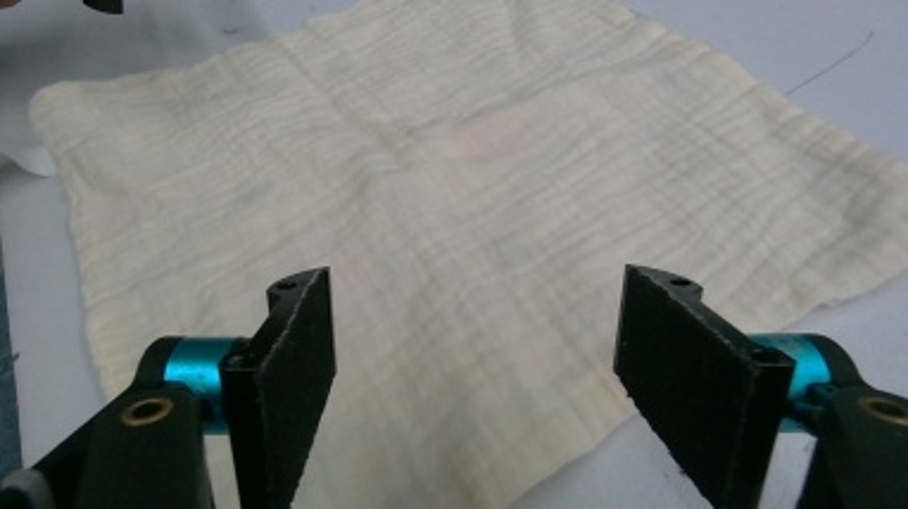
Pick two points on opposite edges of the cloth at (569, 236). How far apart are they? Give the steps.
True size ≈ 30.6 cm
Edge pixels: (97, 362), (880, 154)
Apparent size = √((880 - 97)² + (362 - 154)²) = 810 px
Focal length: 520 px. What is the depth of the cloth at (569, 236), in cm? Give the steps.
Distance = focal length × true size / apparent size = 520 × 30.6 / 810 = 19.6 cm
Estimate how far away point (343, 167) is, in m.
0.232
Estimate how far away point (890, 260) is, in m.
0.171
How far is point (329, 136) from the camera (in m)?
0.246
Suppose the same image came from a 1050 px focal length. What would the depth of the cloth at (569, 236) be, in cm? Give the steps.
Distance = focal length × true size / apparent size = 1050 × 30.6 / 810 = 39.7 cm
